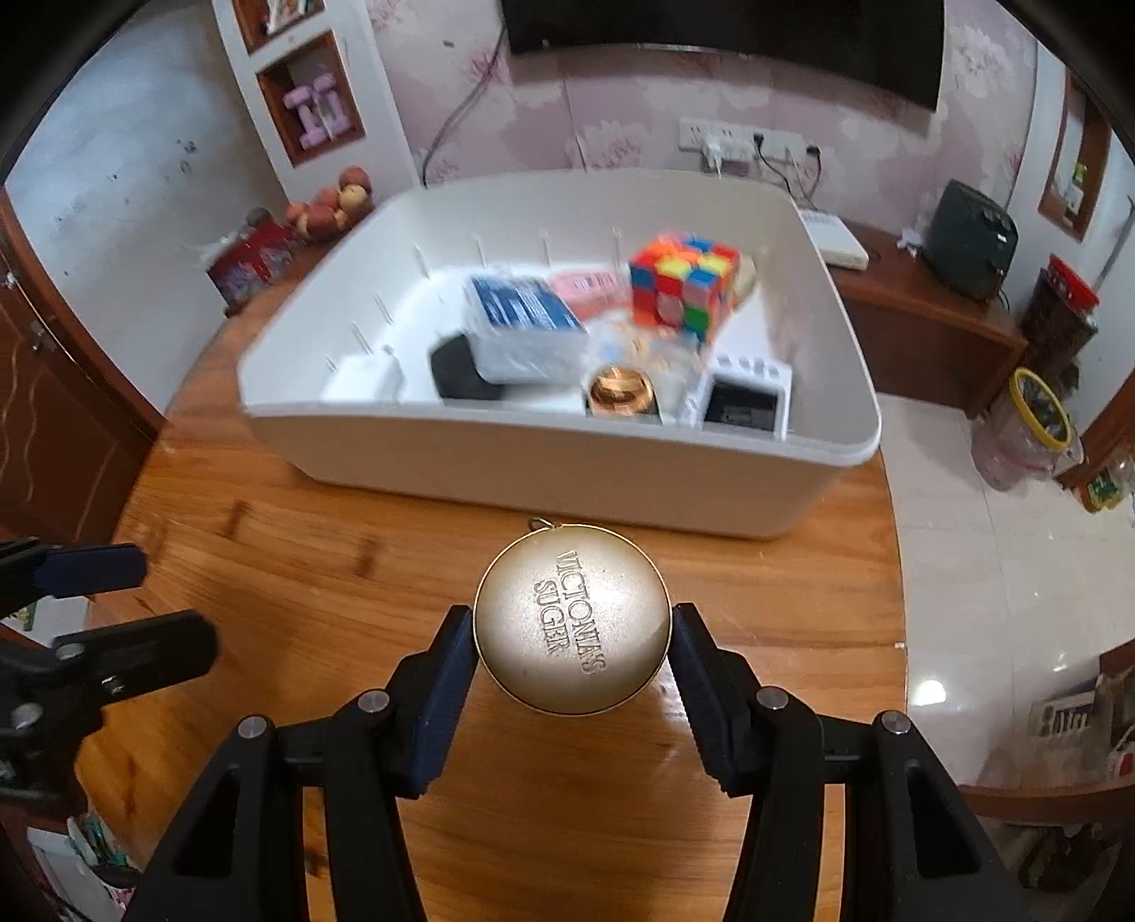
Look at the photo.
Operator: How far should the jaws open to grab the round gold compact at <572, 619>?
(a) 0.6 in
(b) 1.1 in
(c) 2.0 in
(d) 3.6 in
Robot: c
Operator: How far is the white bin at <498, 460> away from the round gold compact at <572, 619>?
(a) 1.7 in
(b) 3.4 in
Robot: b
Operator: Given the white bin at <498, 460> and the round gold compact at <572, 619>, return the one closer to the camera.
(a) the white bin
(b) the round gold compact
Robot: b
